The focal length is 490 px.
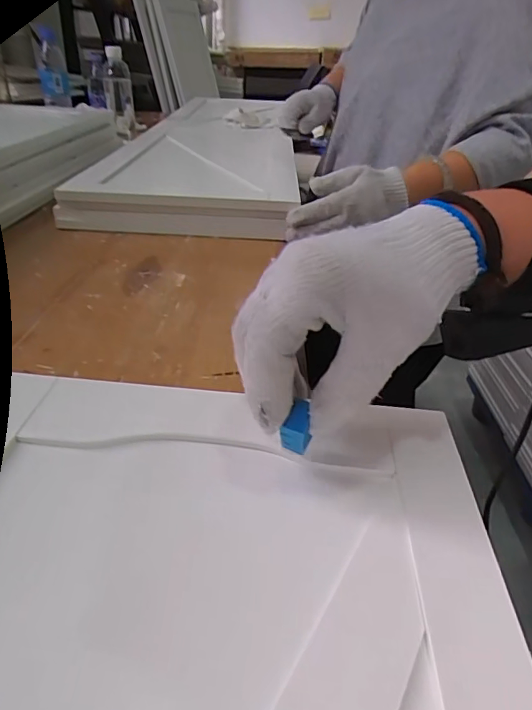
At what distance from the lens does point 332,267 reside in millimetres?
224

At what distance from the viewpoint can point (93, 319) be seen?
435mm

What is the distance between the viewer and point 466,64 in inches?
26.81

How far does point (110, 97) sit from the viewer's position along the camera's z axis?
113.4 centimetres

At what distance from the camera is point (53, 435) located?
0.287 m

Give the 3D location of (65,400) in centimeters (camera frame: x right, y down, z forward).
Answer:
(-12.7, 2.9, 31.5)

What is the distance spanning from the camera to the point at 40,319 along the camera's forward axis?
42.8 cm

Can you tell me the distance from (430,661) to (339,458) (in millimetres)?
108

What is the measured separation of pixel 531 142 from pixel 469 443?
1.188 metres

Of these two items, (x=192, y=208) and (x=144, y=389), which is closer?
(x=144, y=389)

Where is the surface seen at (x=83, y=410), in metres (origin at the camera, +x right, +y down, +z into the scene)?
(-0.114, 0.034, 0.308)

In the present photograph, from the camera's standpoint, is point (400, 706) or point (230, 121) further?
point (230, 121)

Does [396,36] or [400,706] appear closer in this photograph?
[400,706]

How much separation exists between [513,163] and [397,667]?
66.8 centimetres

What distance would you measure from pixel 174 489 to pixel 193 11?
2.383m

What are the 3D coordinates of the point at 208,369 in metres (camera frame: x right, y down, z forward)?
(-0.043, 0.011, 0.372)

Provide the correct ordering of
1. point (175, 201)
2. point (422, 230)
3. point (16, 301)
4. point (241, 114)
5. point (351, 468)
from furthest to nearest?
1. point (241, 114)
2. point (175, 201)
3. point (16, 301)
4. point (351, 468)
5. point (422, 230)

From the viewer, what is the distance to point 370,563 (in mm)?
230

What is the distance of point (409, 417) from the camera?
0.315 m

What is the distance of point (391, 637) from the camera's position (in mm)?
204

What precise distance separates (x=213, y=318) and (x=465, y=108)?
518 mm

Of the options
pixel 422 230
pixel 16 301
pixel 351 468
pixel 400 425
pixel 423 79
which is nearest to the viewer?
pixel 422 230

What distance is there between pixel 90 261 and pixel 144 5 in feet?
5.345
